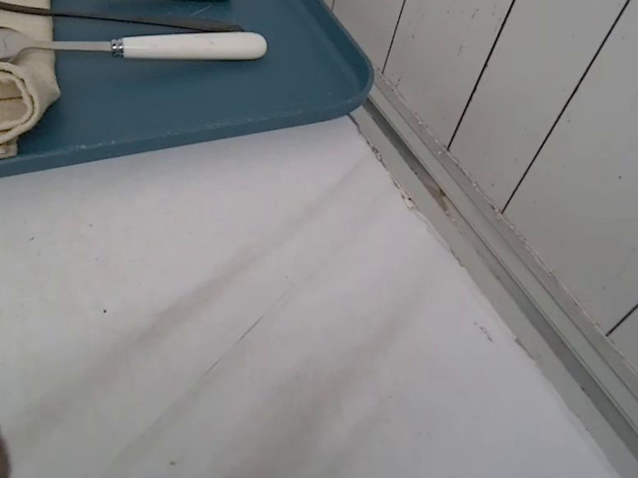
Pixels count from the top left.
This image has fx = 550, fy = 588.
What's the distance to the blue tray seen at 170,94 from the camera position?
approximately 293 mm
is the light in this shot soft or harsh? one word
Soft
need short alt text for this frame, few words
Tray with cutlery on white surface
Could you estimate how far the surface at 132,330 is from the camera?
approximately 212 mm
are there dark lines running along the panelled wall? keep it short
Yes, several dark lines
